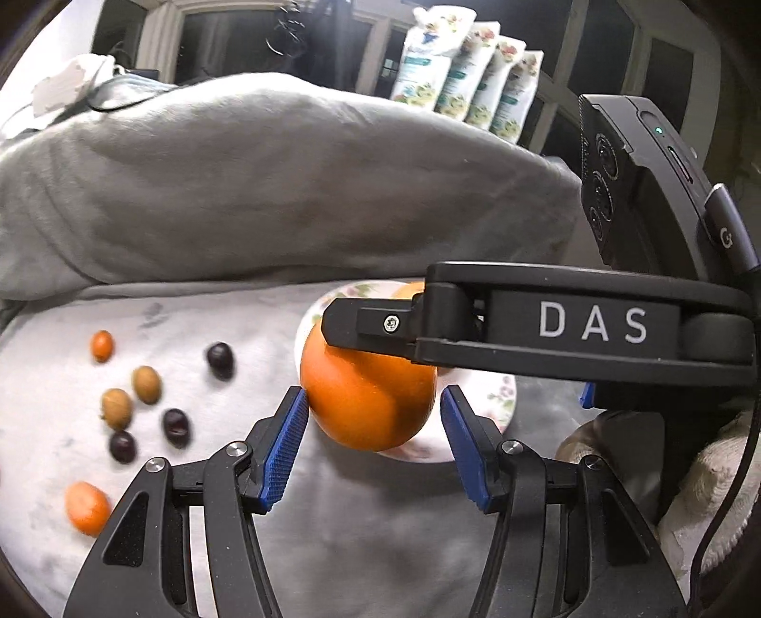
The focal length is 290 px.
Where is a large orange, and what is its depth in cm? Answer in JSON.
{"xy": [371, 402], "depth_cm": 10.9}
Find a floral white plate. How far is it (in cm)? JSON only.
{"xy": [490, 393], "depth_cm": 22.4}
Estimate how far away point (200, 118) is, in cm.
15.7
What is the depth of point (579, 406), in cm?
25.2
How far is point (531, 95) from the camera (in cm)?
36.5
